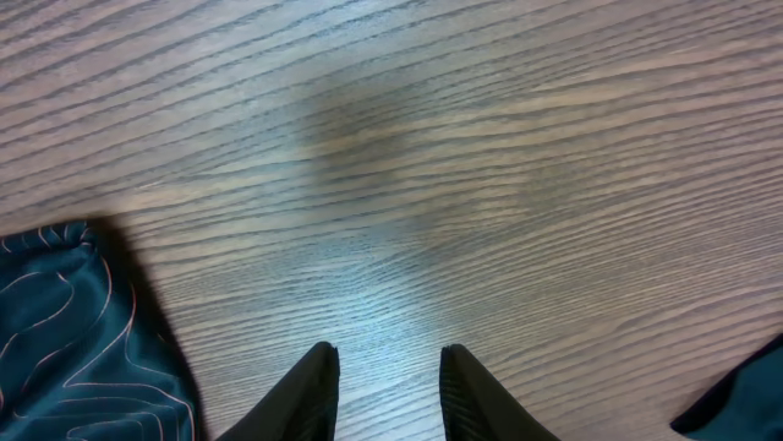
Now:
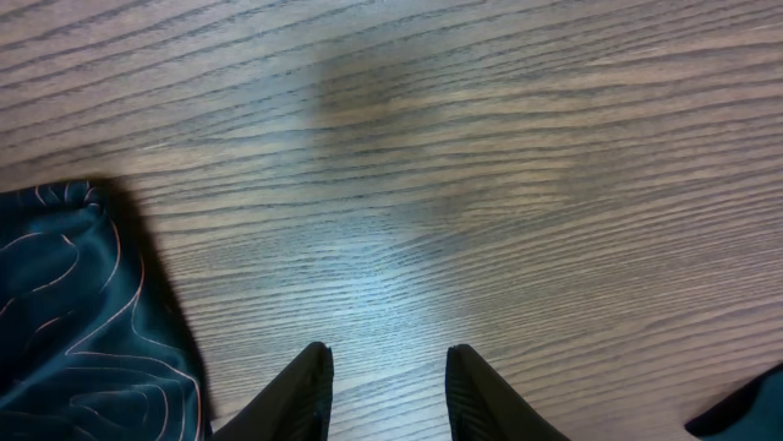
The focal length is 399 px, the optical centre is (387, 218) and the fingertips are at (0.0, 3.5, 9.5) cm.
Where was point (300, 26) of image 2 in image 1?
[274, 73]
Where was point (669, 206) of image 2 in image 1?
[623, 211]
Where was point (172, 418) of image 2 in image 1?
out of view
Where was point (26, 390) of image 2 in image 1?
[27, 425]
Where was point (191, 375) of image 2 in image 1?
[185, 400]
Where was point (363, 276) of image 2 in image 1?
[347, 293]
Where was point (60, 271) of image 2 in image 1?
[57, 306]
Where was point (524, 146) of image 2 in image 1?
[482, 165]
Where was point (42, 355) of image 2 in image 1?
[41, 389]
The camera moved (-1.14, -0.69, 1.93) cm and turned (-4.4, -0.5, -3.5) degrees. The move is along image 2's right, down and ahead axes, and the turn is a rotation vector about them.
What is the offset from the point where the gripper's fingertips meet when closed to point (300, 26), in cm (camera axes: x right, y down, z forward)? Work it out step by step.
Match in image 1: (274, 73)
Lens distortion: small
Without the rotation = (274, 73) rotated by (4.4, 0.5, 3.5) degrees = (284, 31)
Parallax in x = 284 − 300 = -16 px
Pixels from centre = 284 − 387 = -103 px
Depth = (focal length × move right − pixels from centre × move ahead) / parallax = (399 × (-1.14) − (-103) × 1.93) / (-16) = (-454.86 − (-198.79)) / (-16) = -256.07 / (-16) = 16.0 cm
Right of the camera = (x − centre x) × depth / focal length = (300 − 387) × 16.0 / 399 = -3.5 cm
Down from the camera = (y − centre y) × depth / focal length = (26 − 218) × 16.0 / 399 = -7.7 cm
From the fingertips = (right, down, depth) − fingertips = (-3.5, -7.7, 16.0) − (0.0, 3.5, 9.5) = (-3.5, -11.2, 6.5) cm
Between the fingers? no
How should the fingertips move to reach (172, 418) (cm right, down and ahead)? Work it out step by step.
Match in image 1: out of view, so can't triangulate
Depth ≈ 24.4 cm
Right of the camera ≈ -13.4 cm
Down from the camera ≈ 12.4 cm
From the fingertips = (right, down, depth) − fingertips = (-13.4, 12.4, 24.4) − (0.0, 3.5, 9.5) = (-13.4, 8.9, 14.9) cm
Between the fingers? no
